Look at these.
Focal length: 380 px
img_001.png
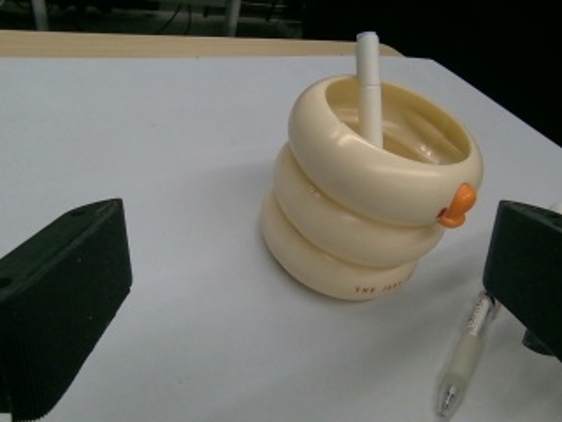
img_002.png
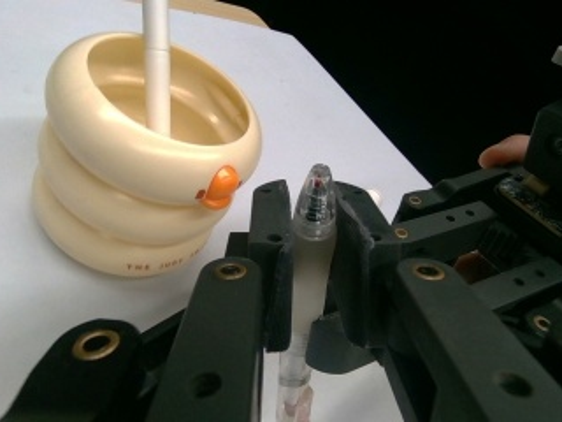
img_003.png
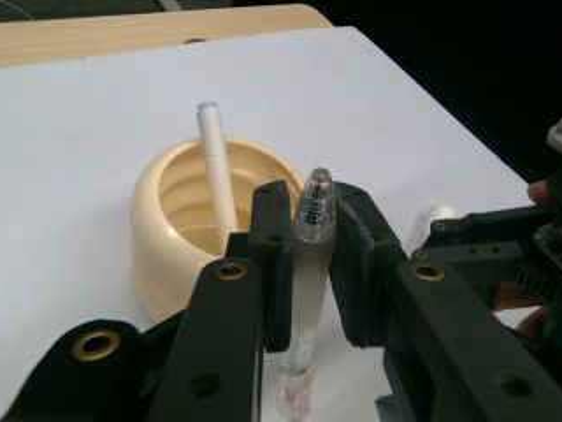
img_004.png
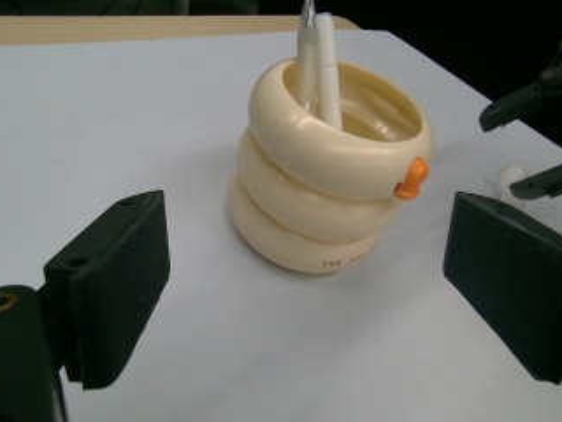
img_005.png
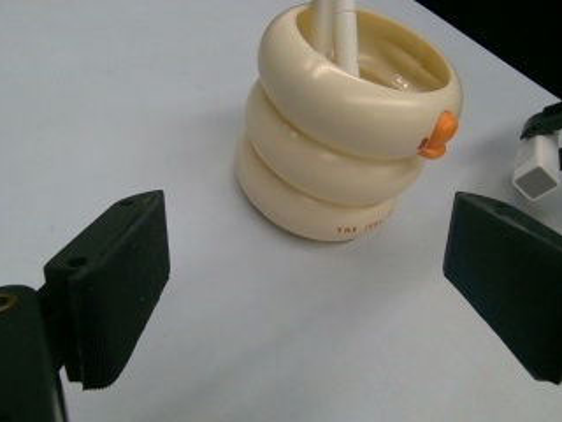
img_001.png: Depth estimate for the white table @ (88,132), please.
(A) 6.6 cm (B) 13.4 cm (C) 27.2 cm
C
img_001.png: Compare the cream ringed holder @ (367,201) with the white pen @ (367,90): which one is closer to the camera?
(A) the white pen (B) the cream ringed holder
B
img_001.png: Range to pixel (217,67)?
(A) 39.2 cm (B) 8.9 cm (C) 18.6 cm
A
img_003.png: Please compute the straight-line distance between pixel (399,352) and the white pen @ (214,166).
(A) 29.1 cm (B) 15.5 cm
B
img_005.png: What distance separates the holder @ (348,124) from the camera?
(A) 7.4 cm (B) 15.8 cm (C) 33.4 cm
B
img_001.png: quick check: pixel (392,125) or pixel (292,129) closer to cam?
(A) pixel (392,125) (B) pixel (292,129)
B
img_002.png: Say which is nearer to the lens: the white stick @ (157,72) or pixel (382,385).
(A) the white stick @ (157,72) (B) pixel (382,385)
A
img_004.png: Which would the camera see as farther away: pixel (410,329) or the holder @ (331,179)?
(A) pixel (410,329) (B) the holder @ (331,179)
A
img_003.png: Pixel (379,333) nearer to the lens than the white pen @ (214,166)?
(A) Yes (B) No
A
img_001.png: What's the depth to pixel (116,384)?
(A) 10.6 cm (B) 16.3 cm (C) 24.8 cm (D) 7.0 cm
B
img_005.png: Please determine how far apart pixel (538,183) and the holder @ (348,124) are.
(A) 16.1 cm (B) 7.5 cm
A
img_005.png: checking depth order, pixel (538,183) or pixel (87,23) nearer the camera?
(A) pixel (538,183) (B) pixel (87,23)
A
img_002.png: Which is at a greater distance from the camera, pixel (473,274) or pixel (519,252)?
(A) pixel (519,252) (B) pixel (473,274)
B
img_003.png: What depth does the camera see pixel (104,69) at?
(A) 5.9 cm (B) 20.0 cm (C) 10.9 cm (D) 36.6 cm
D
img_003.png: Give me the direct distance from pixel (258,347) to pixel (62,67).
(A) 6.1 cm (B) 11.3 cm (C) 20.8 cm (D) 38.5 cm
D
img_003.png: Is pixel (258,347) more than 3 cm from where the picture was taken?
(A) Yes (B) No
A
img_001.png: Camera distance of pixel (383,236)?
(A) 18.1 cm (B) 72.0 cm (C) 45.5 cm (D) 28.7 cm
A
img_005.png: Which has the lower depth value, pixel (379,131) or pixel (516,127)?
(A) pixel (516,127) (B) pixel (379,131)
B
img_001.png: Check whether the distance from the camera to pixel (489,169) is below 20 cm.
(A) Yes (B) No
B
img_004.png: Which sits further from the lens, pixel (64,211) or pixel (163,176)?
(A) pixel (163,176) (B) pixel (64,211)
A
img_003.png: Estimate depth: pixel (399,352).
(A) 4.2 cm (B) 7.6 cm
B
